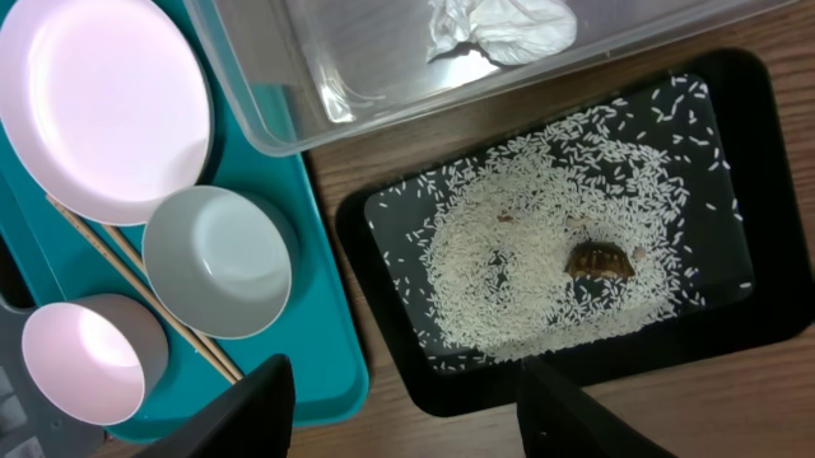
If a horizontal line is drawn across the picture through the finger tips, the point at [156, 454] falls below it.
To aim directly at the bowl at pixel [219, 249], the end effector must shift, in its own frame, down.
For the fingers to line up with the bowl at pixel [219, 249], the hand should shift 158 mm left.
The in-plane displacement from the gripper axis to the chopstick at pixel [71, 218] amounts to 297 mm left and 72 mm down.
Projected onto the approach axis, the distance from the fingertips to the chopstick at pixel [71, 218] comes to 260 mm.
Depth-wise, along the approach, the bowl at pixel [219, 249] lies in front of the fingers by 237 mm.
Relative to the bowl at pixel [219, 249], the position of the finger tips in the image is lower.
